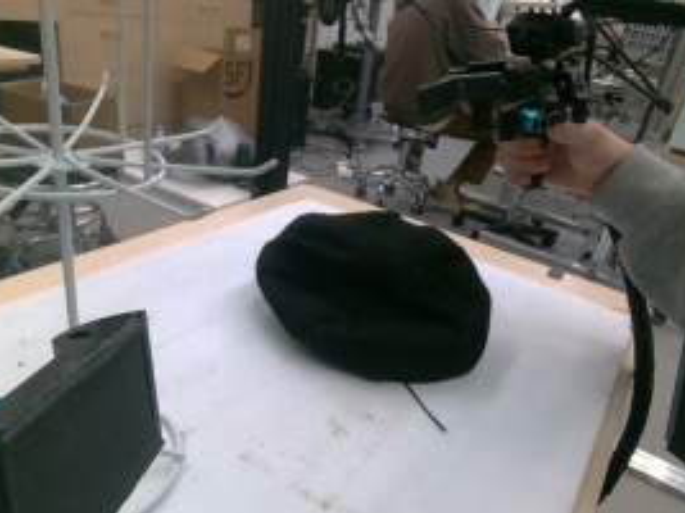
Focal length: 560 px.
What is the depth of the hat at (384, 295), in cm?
54.1
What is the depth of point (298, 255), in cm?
54.4
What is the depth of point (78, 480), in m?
0.069
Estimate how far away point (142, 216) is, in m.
2.212
